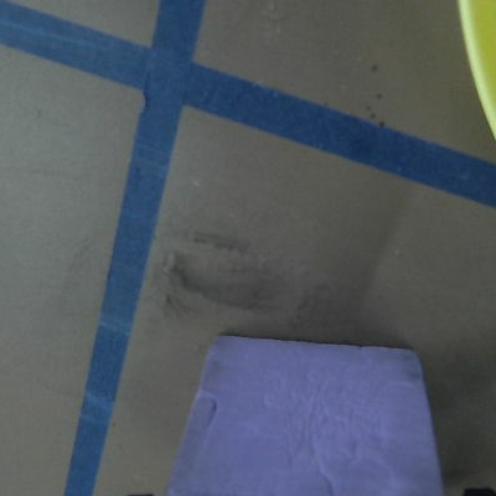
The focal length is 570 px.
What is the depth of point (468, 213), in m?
0.14
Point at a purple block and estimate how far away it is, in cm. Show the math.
Pixel: (305, 486)
Edge pixels: (175, 466), (438, 466)
Size in the image = 438 − 175 = 263 px
Real size ≈ 5.5 cm
Depth = focal length × real size ÷ size in the image = 570 × 5.5 ÷ 263 = 11.9 cm
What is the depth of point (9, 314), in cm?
17.3
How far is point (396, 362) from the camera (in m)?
0.16
